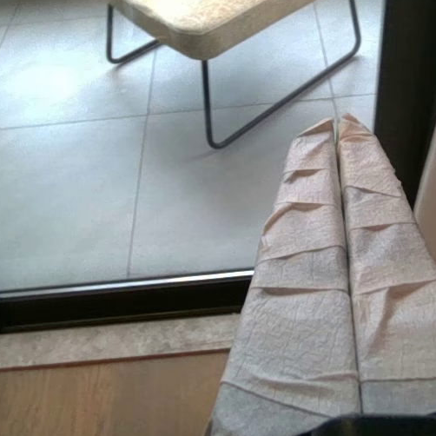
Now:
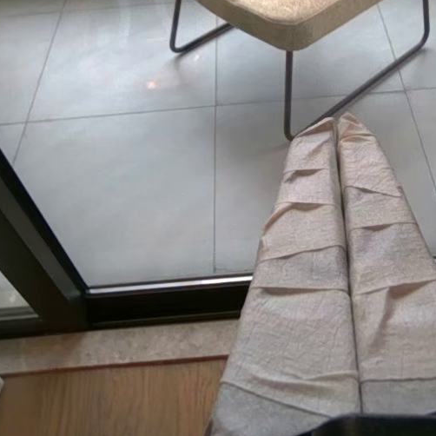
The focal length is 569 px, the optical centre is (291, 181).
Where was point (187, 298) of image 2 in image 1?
[94, 303]
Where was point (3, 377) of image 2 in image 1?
out of view
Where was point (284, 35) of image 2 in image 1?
[193, 44]
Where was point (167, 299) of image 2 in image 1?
[74, 304]
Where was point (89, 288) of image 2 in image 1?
out of view
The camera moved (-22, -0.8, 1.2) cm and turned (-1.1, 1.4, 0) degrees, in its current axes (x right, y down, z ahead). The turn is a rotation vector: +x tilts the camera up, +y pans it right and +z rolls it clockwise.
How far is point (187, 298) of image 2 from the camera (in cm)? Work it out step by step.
Same point in image 1: (94, 303)
Lens distortion: small
With the camera's turn undone = (94, 303) rotated by (1.1, -1.4, 0) degrees = (79, 293)
Parallax in x = 79 − 187 = -108 px
Pixels from centre = 79 − 291 = -212 px
Depth = (focal length × move right − pixels from centre × move ahead) / parallax = (569 × (-22) − (-212) × 1.2) / (-108) = (-12518 − (-254.4)) / (-108) = -12263.6 / (-108) = 113.6 cm
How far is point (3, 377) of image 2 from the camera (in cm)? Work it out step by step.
Same point in image 1: out of view, so can't triangulate
Depth by eye ≈ 111.6 cm
